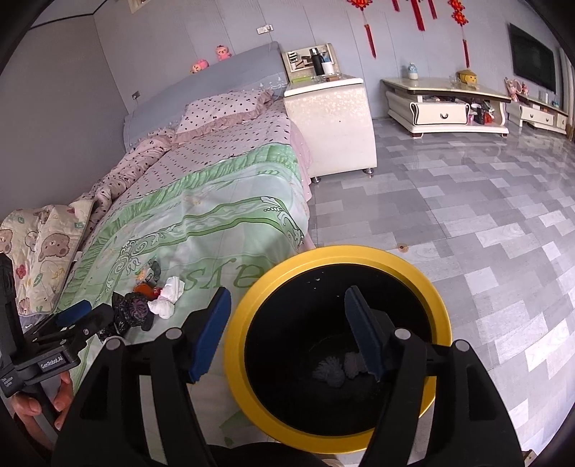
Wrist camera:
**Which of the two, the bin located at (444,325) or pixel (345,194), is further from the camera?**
Pixel (345,194).

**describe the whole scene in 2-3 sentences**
A bedroom seen past dark gripper fingers, with a round black container with a yellow rim in the foreground and some dark crumpled items inside it. To the left is a bed with a pale green patterned cover and a small pile of items near its edge, and a hand holds a black device at the far left. Behind are a white bedside cabinet, a low white stand, a wall-mounted screen and red hanging decorations, over a grey patterned floor.

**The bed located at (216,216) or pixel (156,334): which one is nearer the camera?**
Pixel (156,334).

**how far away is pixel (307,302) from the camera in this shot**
0.355m.

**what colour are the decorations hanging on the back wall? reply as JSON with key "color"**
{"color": "red"}

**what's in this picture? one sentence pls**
A wrist or gripper camera view of a bedroom, with a round yellow-rimmed black container in front of a bed that has a few small items on it.

